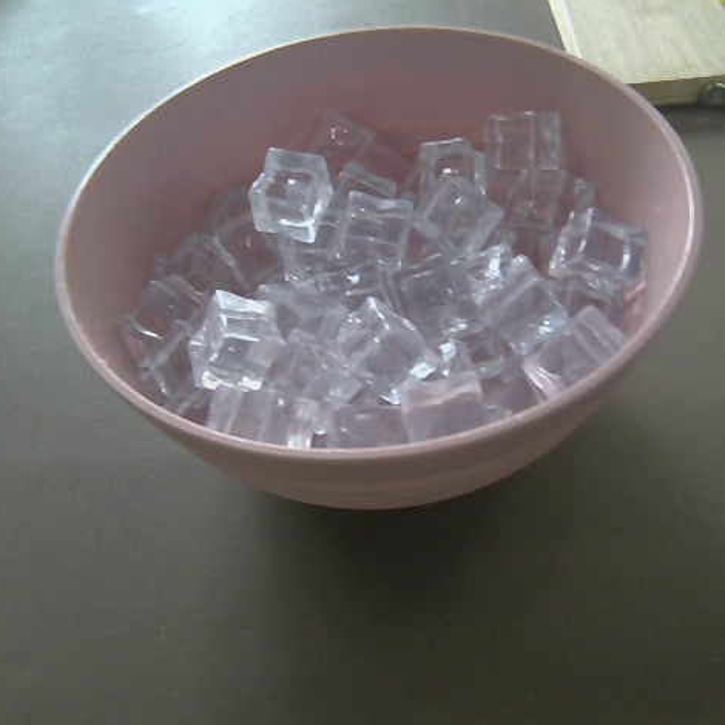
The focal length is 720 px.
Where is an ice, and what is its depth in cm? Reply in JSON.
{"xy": [292, 188], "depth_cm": 26.2}
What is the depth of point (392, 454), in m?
0.163
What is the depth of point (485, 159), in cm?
27.2
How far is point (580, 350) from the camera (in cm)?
20.7
